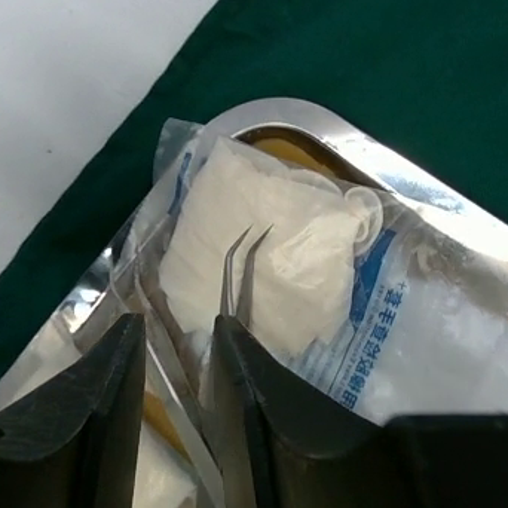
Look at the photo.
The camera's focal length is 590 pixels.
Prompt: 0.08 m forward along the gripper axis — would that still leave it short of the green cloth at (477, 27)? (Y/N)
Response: Y

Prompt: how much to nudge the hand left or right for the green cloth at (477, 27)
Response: right by 0.106 m

